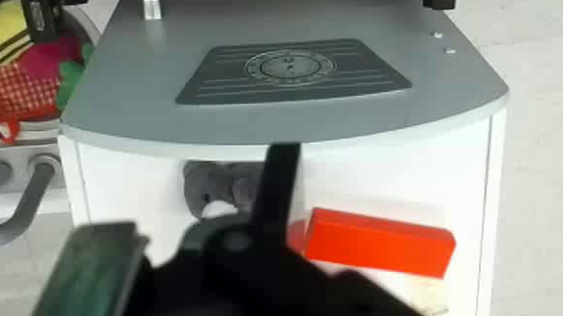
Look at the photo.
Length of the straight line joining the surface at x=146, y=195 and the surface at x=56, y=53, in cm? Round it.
around 42 cm

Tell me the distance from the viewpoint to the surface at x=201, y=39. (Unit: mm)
around 502 mm

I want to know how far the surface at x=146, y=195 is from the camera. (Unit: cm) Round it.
around 43 cm

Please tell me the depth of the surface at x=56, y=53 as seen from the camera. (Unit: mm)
around 797 mm

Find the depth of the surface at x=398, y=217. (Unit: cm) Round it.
around 45 cm

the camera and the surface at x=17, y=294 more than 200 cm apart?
no

